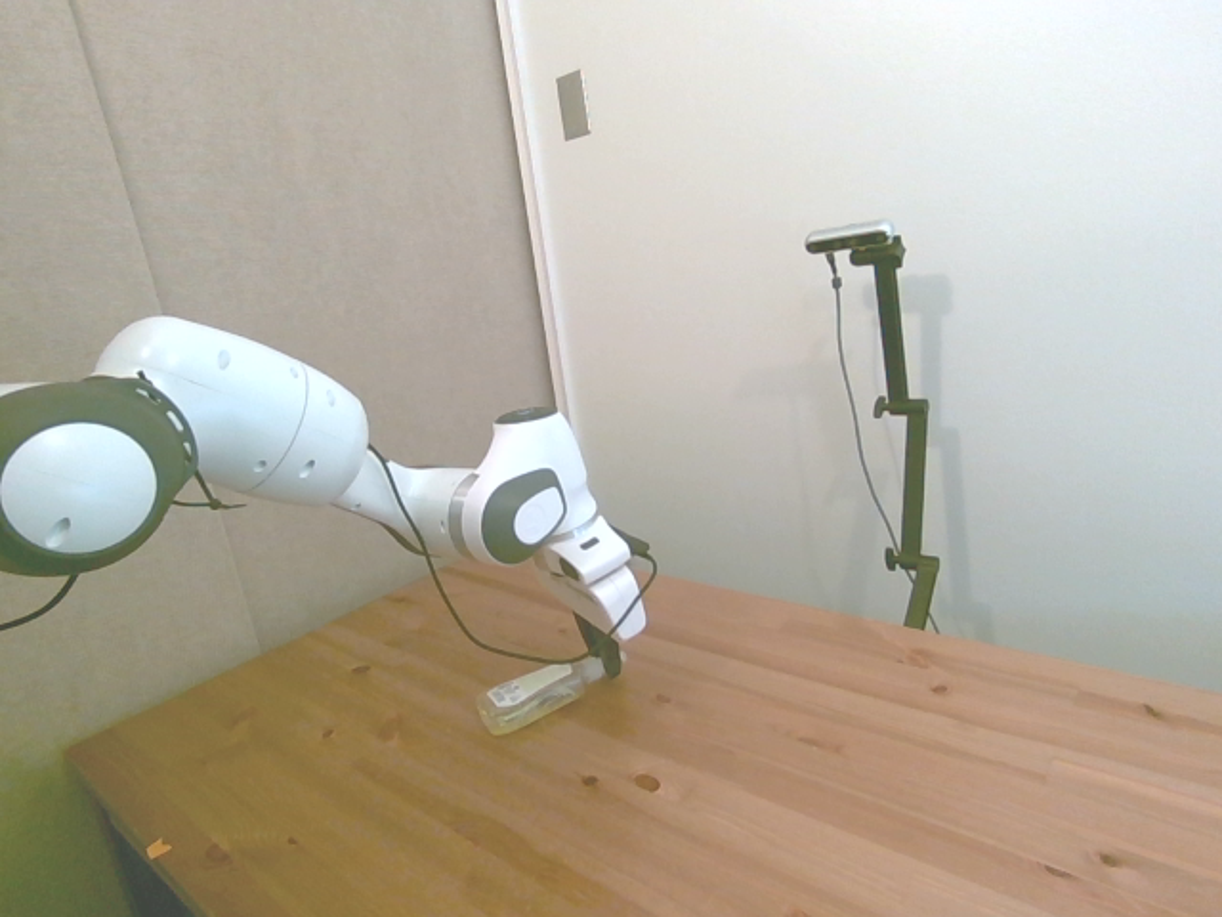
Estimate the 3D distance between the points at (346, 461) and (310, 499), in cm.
4.3
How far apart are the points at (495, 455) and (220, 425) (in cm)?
29.5
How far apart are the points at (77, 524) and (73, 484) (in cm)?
2.1
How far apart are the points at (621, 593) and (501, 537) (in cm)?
15.4
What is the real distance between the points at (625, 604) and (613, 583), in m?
0.026
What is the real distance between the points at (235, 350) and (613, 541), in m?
0.425
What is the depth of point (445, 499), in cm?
75.2
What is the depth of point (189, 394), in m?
0.488
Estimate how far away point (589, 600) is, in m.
0.838
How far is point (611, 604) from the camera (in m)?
0.793
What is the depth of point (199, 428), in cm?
49.5
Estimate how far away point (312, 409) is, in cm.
55.1
